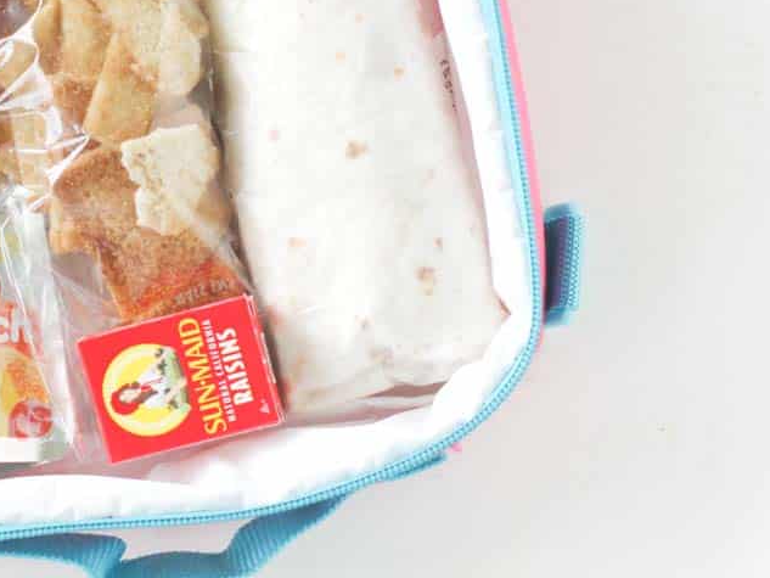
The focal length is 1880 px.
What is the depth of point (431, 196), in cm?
53.6
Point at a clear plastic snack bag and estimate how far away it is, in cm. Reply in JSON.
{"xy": [91, 102], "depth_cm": 54.6}
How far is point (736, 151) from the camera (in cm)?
57.5
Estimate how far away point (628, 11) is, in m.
0.578
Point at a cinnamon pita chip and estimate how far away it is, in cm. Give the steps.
Location: (119, 96)
Edges: (114, 141), (121, 35)
Size in pixels = √((121 - 114)² + (141 - 35)²) = 106 px
True size ≈ 3.1 cm
Depth = focal length × true size / size in pixels = 1880 × 3.1 / 106 = 55.0 cm
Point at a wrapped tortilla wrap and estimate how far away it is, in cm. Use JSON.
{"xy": [339, 123], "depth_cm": 53.4}
